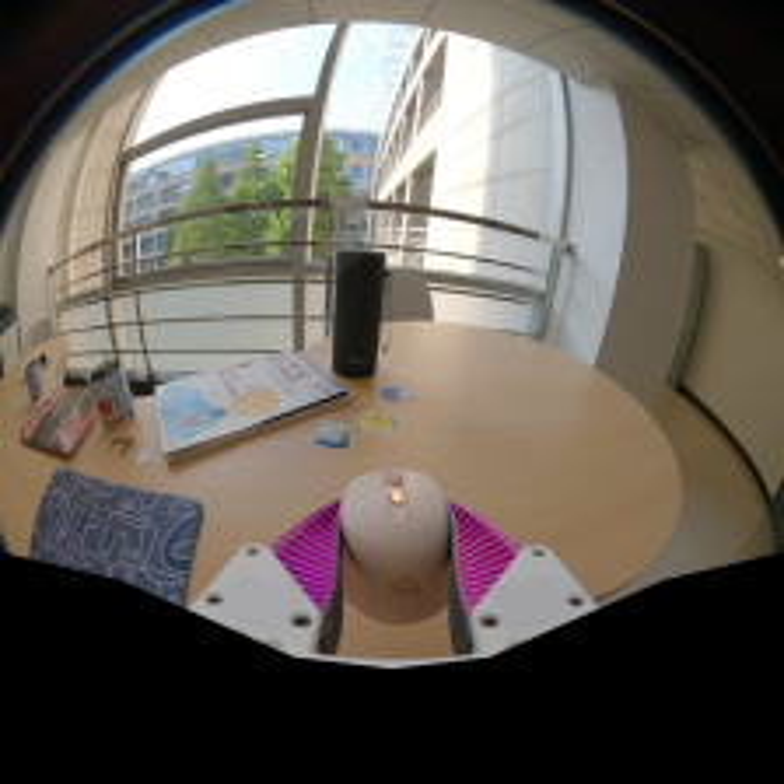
how wide would u say the black speaker is
Use meters. Tell me briefly.
=> Close to 0.068 m.
Say the depth of the black speaker. Use meters. Tell me briefly.
=> Estimated at 0.448 m.
